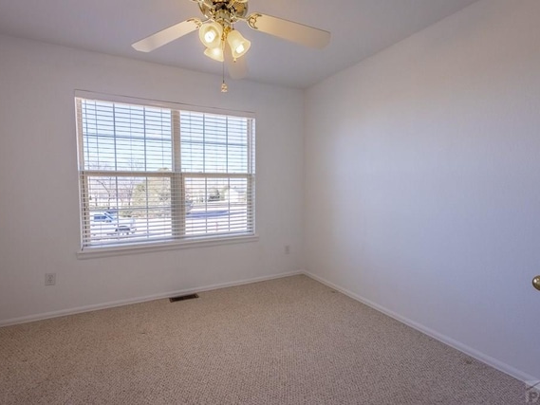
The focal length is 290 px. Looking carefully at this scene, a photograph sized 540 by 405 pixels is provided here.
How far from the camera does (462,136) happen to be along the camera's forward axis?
84.2 inches

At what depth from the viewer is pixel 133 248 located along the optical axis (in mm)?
2888

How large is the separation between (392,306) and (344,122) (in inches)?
76.9

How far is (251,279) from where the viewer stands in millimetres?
3576

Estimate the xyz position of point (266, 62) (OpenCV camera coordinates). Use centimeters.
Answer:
(-4, -141, 288)

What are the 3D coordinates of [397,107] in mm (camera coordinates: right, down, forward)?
(1139, -853, 2617)

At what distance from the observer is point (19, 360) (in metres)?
1.92

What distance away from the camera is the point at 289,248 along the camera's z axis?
12.6ft

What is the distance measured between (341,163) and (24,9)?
301 cm

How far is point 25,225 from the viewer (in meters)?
2.43

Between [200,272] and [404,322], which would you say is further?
[200,272]

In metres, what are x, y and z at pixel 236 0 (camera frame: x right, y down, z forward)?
(-0.17, -1.04, 1.46)

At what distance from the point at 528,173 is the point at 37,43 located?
12.6 feet

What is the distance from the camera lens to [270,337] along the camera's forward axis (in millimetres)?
2308

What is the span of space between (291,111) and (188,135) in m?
1.40

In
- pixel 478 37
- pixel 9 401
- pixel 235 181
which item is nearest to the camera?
pixel 9 401

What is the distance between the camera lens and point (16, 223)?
240cm

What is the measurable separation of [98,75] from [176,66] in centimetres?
76

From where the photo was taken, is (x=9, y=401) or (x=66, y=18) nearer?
(x=9, y=401)

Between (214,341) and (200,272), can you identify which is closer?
(214,341)

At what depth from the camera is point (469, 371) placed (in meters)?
1.94

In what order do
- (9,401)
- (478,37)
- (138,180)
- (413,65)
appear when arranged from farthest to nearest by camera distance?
1. (138,180)
2. (413,65)
3. (478,37)
4. (9,401)

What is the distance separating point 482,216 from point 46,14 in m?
3.42
